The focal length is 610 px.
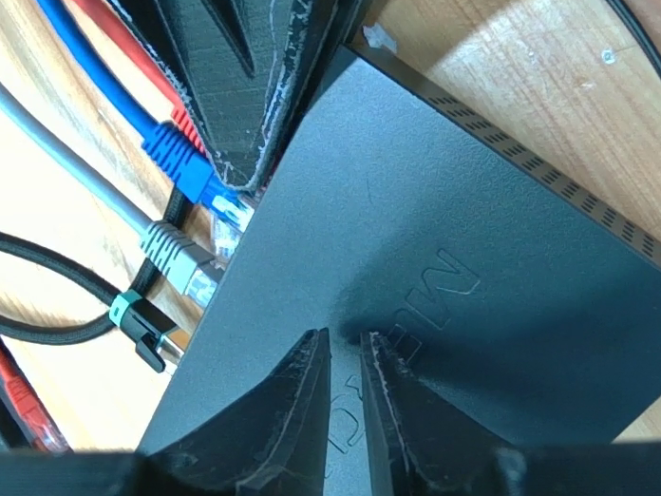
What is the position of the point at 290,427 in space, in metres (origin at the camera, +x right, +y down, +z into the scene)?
(-0.006, 0.026, 0.088)

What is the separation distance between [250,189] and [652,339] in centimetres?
9.9

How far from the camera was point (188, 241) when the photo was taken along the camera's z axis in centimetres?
19.0

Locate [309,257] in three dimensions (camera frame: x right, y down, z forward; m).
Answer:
(-0.005, 0.003, 0.152)

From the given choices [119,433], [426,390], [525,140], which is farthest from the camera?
[119,433]

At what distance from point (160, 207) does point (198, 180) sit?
3.5 cm

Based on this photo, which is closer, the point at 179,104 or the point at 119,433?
the point at 179,104

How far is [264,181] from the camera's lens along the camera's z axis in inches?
6.16

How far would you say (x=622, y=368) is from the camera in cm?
12.6

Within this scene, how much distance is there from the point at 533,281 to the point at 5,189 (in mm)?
206

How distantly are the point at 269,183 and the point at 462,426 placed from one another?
8.5 centimetres

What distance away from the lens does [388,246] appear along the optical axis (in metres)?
0.142

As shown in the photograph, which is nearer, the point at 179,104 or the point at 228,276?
the point at 228,276

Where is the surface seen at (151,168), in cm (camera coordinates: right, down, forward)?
(-5.9, -2.6, 20.5)

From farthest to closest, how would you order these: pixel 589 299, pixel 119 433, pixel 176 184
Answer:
pixel 119 433, pixel 176 184, pixel 589 299

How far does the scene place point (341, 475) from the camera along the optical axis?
162 millimetres

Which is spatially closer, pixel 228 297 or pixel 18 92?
pixel 228 297

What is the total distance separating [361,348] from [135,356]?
115 millimetres

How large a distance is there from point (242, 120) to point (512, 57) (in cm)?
6.5

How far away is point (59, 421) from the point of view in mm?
261

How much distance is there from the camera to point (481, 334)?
0.137 m

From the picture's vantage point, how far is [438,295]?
0.140m

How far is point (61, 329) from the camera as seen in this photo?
0.239 metres
